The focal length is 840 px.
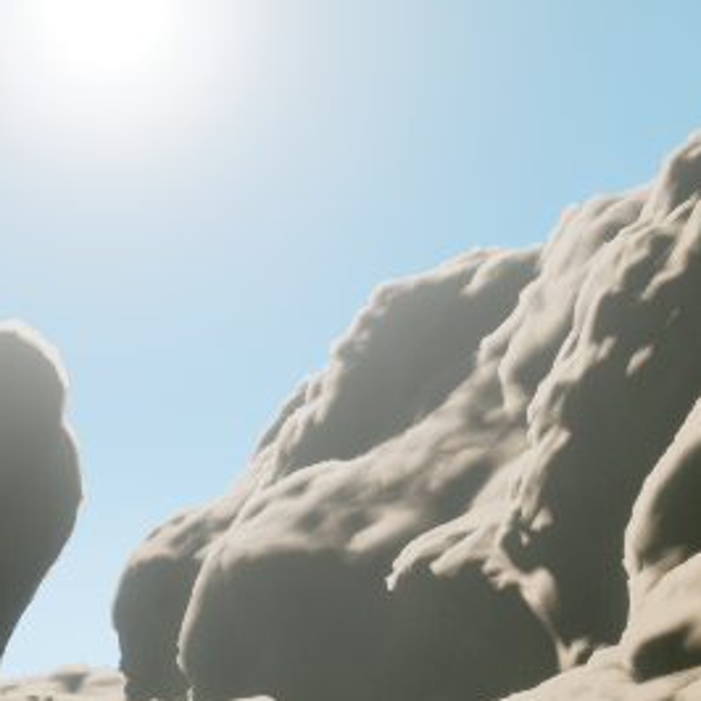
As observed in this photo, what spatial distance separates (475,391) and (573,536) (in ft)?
106

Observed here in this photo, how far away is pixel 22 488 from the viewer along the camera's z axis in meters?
41.8

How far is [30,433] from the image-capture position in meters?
41.9

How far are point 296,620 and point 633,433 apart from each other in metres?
35.5

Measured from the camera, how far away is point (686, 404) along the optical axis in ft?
145

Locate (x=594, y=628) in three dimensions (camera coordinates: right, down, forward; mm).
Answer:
(13235, 15030, 42848)

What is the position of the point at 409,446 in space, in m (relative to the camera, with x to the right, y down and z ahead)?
(5.74, 9.53, 79.33)

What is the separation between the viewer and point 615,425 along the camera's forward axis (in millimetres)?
47769

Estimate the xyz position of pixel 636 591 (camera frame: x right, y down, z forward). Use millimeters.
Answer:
(10561, 8885, 29362)

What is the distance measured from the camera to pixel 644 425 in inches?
1851

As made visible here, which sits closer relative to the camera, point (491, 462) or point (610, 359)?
point (610, 359)

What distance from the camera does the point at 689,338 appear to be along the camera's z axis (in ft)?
146

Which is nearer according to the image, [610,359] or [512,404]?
[610,359]

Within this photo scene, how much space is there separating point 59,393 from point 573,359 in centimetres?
2989

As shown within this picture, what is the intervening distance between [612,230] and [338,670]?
4160cm

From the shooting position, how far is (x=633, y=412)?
47017 mm

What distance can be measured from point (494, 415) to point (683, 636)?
49.4 metres

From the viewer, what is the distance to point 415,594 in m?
58.1

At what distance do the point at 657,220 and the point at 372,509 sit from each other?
34.4 metres

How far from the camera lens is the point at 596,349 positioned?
50545 millimetres
